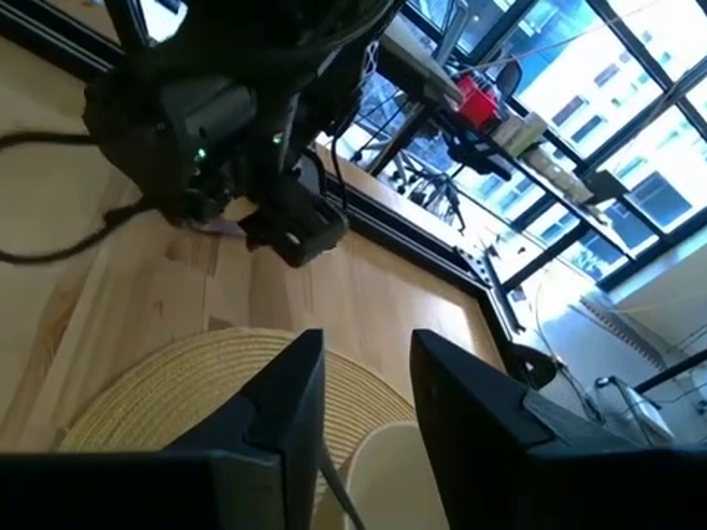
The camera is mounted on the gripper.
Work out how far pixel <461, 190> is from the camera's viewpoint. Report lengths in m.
4.13m

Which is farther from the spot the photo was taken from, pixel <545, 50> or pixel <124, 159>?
Pixel <545, 50>

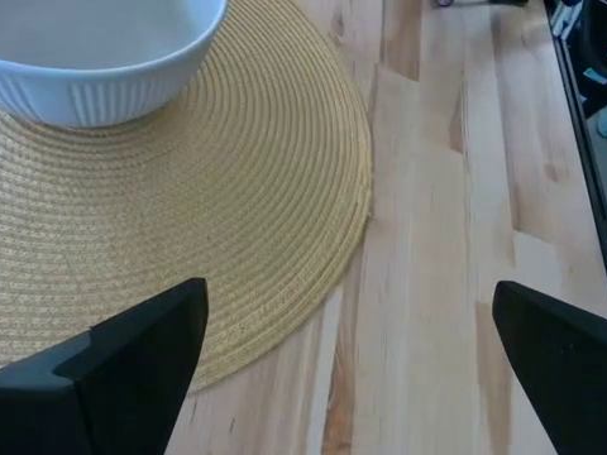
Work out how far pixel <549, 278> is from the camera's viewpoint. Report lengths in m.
0.30m

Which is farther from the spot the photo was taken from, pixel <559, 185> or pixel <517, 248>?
Pixel <559, 185>

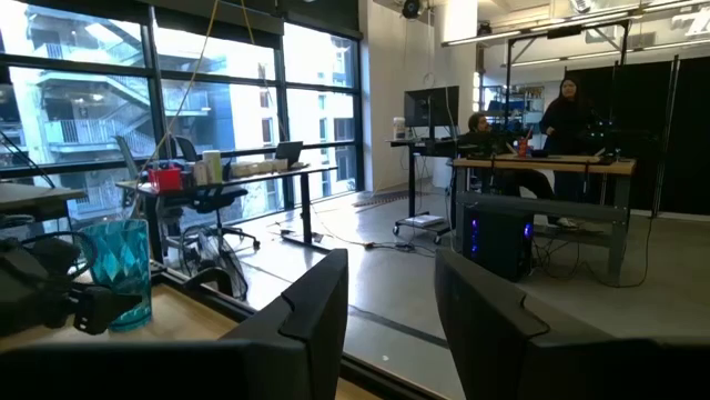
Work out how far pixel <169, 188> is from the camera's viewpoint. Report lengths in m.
2.19m

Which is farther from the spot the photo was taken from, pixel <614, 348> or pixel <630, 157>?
Pixel <630, 157>

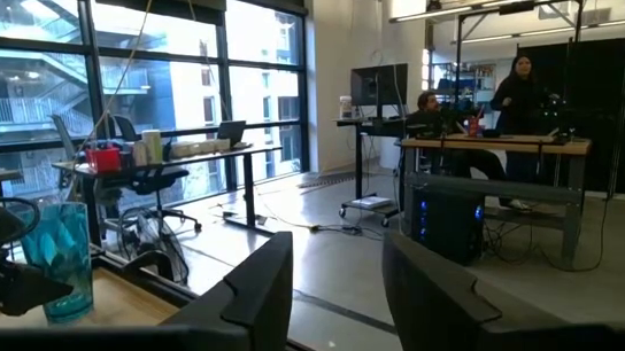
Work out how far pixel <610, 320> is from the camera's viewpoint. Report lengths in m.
1.92m

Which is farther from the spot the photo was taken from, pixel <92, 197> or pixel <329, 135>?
Pixel <329, 135>

